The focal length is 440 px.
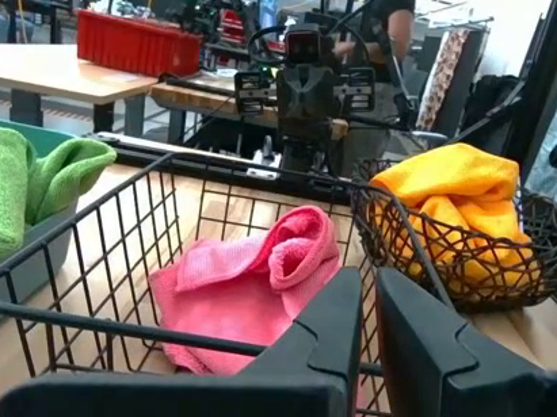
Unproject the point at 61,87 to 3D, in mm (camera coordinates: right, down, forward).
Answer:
(-641, -362, 1398)

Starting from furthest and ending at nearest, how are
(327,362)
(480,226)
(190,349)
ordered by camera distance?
(480,226), (190,349), (327,362)

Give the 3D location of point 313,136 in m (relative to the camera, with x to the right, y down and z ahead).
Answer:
(0.060, -0.120, 0.728)

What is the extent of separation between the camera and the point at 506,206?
1.527 ft

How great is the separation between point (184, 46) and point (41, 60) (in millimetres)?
592

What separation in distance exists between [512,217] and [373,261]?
6.63 inches

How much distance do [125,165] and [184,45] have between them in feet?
5.031

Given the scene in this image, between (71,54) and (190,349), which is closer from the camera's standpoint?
(190,349)

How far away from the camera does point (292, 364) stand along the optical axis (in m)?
0.061

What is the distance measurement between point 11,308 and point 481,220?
0.423 metres

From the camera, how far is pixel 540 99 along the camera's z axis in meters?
0.636

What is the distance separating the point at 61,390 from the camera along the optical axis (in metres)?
0.037

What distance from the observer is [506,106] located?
2.154ft

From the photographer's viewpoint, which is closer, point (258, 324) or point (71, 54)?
point (258, 324)

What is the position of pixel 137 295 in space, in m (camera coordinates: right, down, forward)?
(-0.127, 0.080, 0.418)

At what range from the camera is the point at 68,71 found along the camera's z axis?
1.720 metres

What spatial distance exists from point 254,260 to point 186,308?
67 mm

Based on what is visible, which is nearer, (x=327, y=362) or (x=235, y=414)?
(x=235, y=414)

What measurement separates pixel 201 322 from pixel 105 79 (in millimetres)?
1560

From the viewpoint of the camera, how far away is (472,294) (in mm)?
459

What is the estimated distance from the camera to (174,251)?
498 mm

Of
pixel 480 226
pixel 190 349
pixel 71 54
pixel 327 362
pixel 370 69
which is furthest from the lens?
pixel 71 54

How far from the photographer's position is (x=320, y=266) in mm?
322
